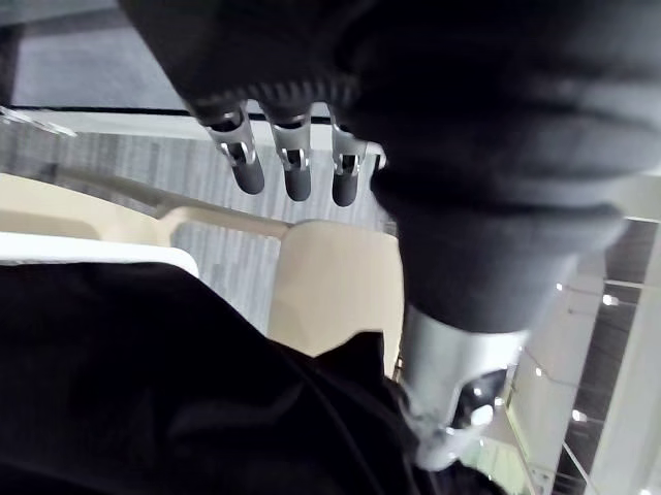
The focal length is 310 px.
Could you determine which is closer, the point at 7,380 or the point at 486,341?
the point at 486,341

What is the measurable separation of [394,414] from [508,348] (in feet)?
0.363

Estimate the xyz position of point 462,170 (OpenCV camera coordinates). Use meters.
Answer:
(0.021, -0.015, 0.053)

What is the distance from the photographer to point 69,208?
28.5 cm

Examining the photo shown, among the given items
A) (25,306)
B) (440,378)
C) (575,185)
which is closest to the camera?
(575,185)

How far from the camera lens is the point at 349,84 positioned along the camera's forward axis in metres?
0.061

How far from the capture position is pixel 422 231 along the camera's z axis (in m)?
0.062

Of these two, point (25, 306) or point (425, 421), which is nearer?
point (425, 421)

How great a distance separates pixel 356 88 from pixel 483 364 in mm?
65

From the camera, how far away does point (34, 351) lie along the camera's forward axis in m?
0.170

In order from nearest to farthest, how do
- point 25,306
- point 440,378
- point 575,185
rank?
point 575,185, point 440,378, point 25,306

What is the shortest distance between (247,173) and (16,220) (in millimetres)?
218

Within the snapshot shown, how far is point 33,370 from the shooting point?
16.1 cm

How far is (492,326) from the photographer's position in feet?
0.216

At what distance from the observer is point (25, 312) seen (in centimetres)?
18.7

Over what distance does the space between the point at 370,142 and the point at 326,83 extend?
15 millimetres

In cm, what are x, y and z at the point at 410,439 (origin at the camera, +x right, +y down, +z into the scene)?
(2.2, 5.5, 9.5)

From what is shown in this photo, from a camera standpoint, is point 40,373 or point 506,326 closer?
point 506,326

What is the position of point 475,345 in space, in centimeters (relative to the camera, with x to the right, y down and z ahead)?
(3.0, 2.0, 6.9)

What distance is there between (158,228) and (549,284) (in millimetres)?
439

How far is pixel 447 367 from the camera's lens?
75 mm

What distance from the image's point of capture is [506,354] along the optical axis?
7.1cm

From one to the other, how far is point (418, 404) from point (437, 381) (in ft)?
0.038
